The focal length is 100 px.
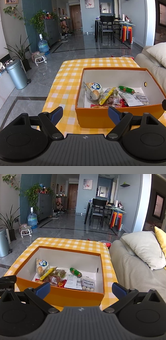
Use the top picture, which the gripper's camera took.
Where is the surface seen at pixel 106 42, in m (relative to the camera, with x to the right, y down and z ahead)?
(0.715, -1.210, 2.625)

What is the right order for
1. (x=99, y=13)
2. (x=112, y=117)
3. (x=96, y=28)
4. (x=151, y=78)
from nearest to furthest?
1. (x=112, y=117)
2. (x=151, y=78)
3. (x=96, y=28)
4. (x=99, y=13)

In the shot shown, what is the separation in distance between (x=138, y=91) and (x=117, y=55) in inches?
62.51

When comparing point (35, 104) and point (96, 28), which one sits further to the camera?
point (96, 28)

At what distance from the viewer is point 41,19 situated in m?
1.95

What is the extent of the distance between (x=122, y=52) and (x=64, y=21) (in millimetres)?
3981

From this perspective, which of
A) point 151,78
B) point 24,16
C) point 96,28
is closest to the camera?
point 151,78

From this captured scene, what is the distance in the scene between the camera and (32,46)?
2.10 metres

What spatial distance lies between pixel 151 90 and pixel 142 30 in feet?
7.83

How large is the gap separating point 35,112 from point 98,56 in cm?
147.1

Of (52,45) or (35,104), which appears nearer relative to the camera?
(35,104)

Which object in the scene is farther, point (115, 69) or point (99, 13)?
point (99, 13)

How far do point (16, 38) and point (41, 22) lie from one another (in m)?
0.91

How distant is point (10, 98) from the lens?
1.05m

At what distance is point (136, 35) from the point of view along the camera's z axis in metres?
2.17

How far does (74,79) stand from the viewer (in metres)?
0.53

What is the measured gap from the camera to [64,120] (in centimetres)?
32.5

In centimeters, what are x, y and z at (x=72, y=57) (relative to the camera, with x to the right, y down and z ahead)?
(-20.9, -53.2, 190.1)

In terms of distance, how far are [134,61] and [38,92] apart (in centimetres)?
109.9

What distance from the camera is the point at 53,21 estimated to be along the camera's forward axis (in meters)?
2.63

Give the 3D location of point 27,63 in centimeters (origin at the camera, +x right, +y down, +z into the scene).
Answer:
(-108.4, -38.4, 159.1)

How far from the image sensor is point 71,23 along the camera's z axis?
15.937ft

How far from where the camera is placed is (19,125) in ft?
0.21
